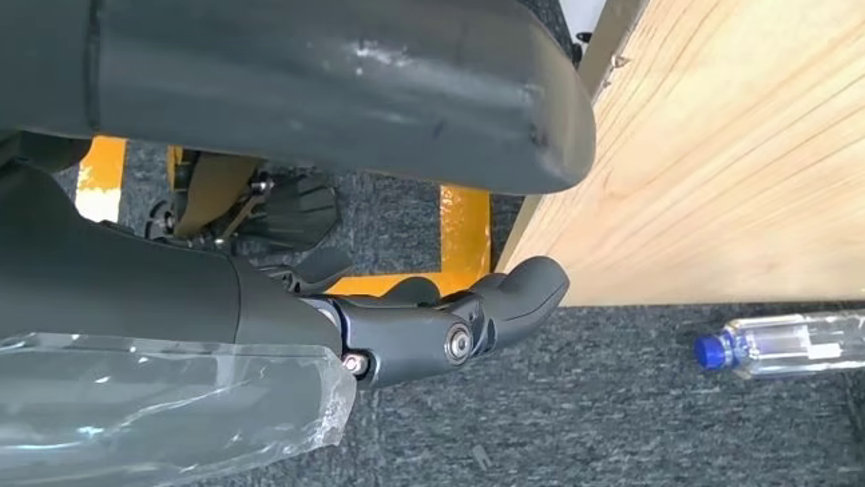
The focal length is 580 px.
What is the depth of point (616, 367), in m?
0.594
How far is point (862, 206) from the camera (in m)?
0.228
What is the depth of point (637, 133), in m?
0.151
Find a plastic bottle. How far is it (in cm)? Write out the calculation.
Position in the image: (820, 340)
Edge pixels: (814, 312), (818, 372)
Size in the image = sqrt((818 - 814)^2 + (372 - 312)^2) = 60 px
Physical size ≈ 5.7 cm
Depth = focal length * physical size / size in the image = 580 * 5.7 / 60 = 55.1 cm
